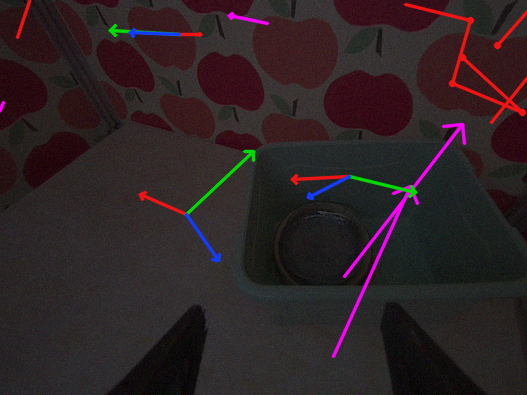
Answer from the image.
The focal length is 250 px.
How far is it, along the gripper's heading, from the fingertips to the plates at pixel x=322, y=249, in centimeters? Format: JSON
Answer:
{"result_cm": 29.4}
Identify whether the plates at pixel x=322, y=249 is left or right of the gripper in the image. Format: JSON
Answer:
{"result": "right"}
